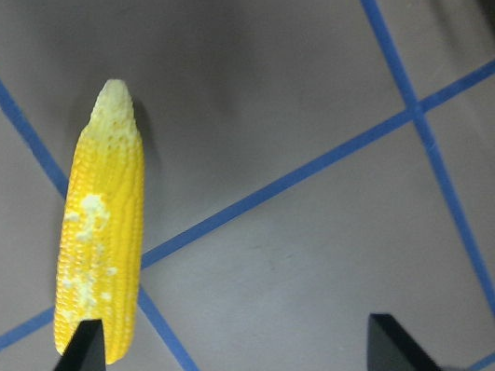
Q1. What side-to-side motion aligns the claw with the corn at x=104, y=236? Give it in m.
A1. 0.070 metres to the left

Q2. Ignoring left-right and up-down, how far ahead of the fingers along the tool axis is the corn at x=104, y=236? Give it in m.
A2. approximately 0.099 metres

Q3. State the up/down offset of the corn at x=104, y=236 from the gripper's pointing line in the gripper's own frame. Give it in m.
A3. 0.007 metres up

